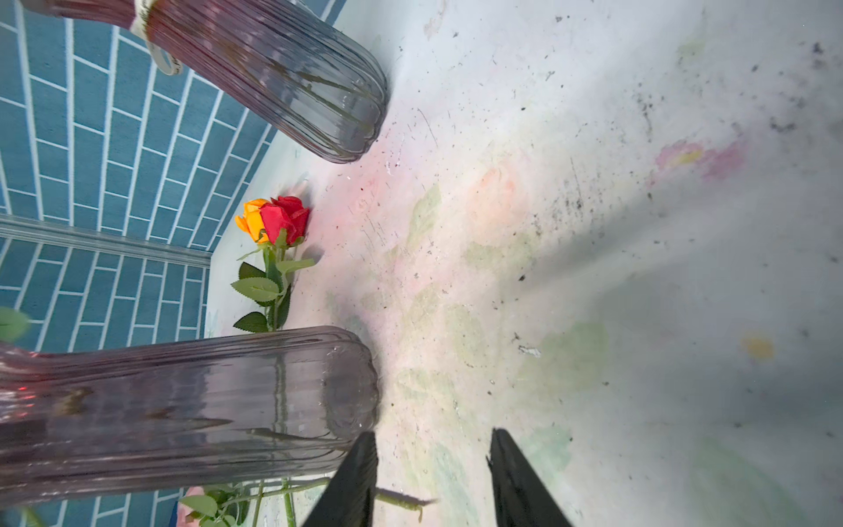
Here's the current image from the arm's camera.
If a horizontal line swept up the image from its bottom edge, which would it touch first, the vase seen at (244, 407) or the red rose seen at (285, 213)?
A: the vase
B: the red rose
A
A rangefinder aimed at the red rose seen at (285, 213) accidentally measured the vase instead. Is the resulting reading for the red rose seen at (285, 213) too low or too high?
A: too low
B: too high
A
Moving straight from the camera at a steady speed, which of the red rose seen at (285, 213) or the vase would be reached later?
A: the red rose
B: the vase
A
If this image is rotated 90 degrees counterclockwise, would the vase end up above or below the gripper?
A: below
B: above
A
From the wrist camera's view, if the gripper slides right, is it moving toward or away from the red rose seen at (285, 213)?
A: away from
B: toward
A
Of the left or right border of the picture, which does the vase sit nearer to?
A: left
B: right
A
